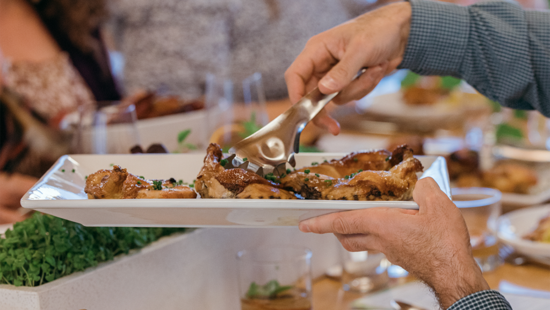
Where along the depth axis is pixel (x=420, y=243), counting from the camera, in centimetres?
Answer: approximately 63.1 centimetres
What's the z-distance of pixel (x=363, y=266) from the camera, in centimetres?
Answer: approximately 85.1 centimetres
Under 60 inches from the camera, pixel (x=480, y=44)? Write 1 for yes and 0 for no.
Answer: 1
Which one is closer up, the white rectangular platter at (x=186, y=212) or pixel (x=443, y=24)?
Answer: the white rectangular platter at (x=186, y=212)
